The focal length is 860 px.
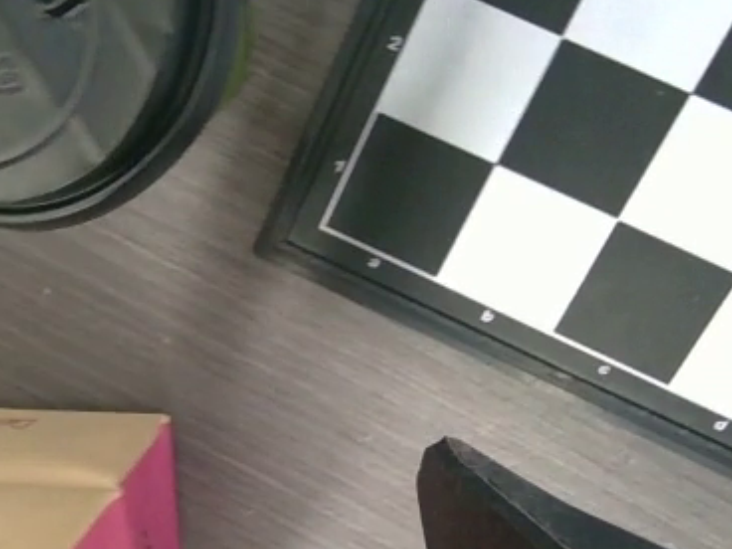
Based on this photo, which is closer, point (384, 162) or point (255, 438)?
point (384, 162)

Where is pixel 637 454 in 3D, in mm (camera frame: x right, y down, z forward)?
(83, 57, 282)

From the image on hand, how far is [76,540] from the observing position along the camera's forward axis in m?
0.20

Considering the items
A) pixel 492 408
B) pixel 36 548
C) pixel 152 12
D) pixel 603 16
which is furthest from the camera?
pixel 492 408

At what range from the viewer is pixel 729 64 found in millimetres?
240

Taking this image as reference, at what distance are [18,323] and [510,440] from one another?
0.552ft

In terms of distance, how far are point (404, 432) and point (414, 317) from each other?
4.8 centimetres

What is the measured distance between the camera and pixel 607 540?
99 millimetres

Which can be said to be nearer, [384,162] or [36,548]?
[36,548]

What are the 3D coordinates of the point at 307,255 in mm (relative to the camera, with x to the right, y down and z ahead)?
(-18, -5, 252)

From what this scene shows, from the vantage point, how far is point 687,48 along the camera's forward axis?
0.785 ft

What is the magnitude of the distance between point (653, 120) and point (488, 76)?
0.04 metres

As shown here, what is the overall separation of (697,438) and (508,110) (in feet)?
0.35

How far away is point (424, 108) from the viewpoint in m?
0.24

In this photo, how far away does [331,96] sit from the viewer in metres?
0.24

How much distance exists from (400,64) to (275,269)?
74 millimetres

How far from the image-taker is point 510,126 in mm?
245

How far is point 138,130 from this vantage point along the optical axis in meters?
0.15

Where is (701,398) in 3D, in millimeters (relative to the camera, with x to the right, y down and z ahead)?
(92, 35, 257)

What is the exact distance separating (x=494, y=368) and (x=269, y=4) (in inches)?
5.13

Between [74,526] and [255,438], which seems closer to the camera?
[74,526]

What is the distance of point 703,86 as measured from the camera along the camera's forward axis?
24.1 cm

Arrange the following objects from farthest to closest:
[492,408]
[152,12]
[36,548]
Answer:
[492,408], [36,548], [152,12]
